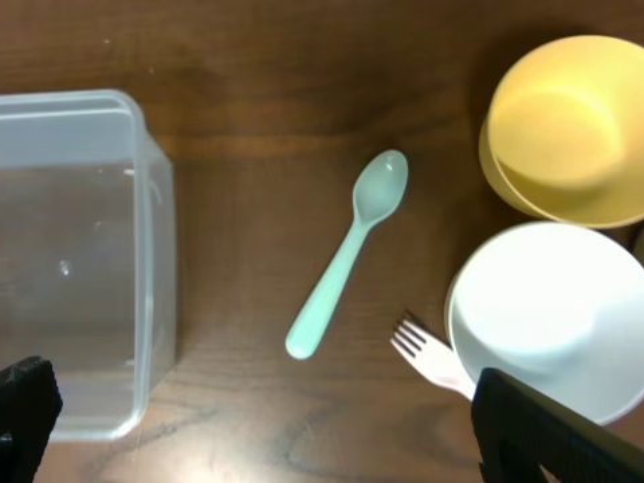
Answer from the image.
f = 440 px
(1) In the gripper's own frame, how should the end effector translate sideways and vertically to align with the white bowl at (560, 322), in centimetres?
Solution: 20.4 cm right, 10.2 cm down
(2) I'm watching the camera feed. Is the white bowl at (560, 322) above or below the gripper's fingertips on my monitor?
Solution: above
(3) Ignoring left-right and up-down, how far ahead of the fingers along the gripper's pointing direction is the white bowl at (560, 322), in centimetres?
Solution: 17.4 cm
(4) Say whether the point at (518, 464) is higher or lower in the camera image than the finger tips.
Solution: lower
